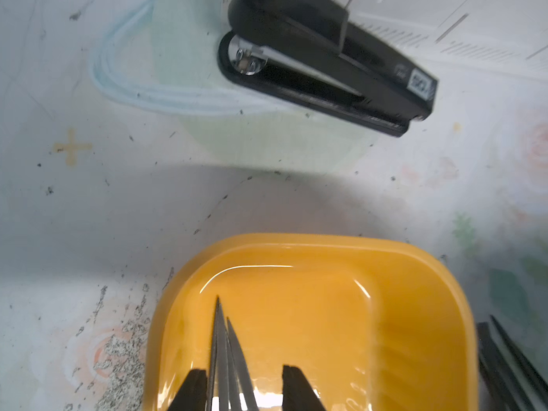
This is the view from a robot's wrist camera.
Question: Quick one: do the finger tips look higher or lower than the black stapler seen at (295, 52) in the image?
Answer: lower

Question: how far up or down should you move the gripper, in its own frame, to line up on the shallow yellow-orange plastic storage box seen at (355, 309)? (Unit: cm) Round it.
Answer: down by 5 cm

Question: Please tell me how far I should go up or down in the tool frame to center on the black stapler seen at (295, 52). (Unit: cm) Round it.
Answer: up by 10 cm

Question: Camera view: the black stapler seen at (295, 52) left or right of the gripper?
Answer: right

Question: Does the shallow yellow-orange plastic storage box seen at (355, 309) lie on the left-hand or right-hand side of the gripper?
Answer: right

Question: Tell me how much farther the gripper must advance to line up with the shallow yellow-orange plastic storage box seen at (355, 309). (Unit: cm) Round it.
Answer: ~8 cm

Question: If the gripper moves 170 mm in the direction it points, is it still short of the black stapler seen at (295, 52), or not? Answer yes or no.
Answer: no

